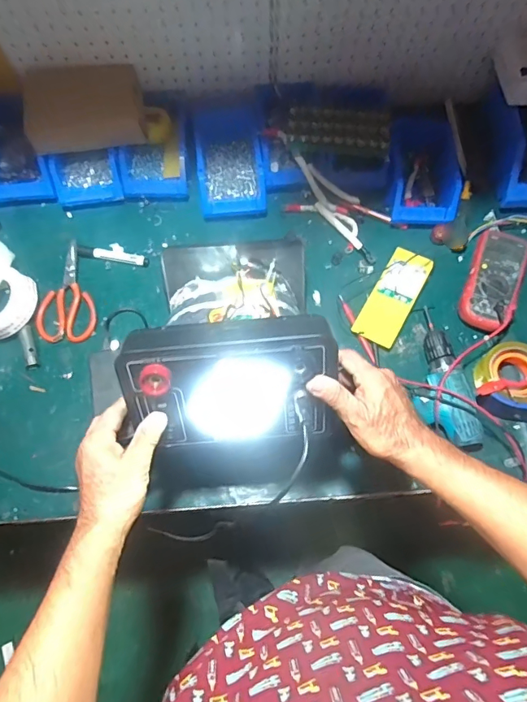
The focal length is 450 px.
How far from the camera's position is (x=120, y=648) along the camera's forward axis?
1.221m

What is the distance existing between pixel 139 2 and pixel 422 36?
46.0 cm

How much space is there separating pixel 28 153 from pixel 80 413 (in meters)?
0.502

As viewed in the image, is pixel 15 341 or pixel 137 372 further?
pixel 15 341

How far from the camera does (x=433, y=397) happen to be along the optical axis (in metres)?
0.698

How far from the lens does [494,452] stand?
0.704 meters

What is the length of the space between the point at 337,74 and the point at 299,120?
12.7 centimetres

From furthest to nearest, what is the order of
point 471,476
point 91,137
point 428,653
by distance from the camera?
point 91,137 > point 471,476 > point 428,653

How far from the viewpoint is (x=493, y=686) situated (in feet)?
0.743

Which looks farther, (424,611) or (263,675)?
(424,611)

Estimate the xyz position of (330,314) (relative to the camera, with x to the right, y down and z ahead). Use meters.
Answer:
(0.116, -0.064, 0.778)

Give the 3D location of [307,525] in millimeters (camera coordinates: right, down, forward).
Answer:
(126, 496, 1285)

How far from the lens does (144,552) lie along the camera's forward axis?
1.315 meters

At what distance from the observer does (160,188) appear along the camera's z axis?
0.815 m

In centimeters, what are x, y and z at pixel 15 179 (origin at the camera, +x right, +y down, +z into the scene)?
(-46.7, -32.3, 84.9)

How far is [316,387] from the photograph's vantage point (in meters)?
0.468

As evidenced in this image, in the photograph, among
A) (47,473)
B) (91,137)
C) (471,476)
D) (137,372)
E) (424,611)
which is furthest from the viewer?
(91,137)

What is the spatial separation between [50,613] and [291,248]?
1.845ft

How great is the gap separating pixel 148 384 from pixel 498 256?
0.637 m

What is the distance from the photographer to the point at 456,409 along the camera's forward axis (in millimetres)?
680

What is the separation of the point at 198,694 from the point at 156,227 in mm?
714

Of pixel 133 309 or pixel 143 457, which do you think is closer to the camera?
pixel 143 457

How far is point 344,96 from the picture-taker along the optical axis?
812mm
